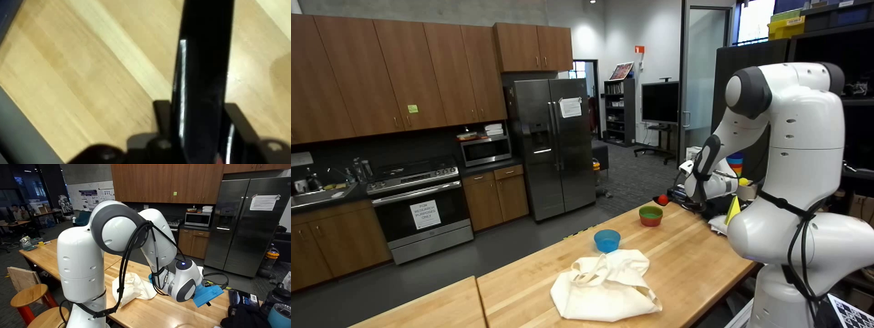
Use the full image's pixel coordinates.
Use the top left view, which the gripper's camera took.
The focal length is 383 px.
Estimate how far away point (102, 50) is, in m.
0.373
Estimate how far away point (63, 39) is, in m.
0.394
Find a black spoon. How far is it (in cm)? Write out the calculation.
Position in the image: (206, 50)
Opposite edges: (174, 73), (227, 80)
Size in the image = √((227 - 174)² + (80 - 73)²) = 53 px
Actual size ≈ 2.1 cm
Distance = focal length · actual size / size in the image = 383 · 2.1 / 53 = 15.2 cm
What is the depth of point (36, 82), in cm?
44.4
